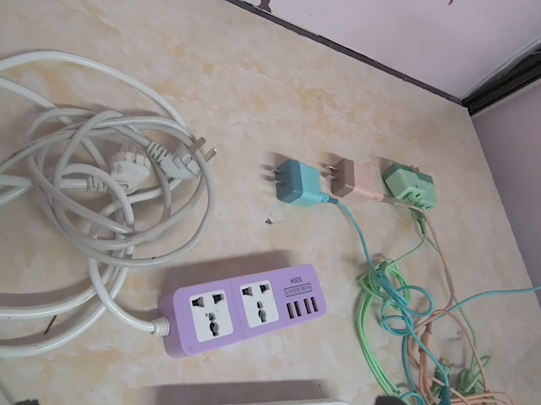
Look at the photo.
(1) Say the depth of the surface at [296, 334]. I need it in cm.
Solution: approximately 37.4cm
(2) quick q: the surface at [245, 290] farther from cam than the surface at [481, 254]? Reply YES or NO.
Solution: NO
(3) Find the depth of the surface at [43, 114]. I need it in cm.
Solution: approximately 26.9cm
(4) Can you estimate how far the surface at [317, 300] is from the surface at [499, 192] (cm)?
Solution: approximately 66.2cm
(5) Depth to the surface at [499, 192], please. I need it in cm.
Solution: approximately 86.5cm
